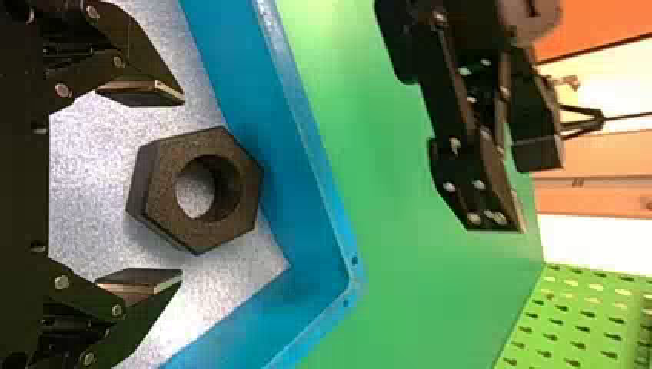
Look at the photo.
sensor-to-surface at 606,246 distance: 105.7 cm
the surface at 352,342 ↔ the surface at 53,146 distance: 37.2 cm
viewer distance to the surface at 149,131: 25.6 cm
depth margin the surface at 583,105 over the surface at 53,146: 187.8 cm
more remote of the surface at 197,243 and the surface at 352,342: the surface at 352,342
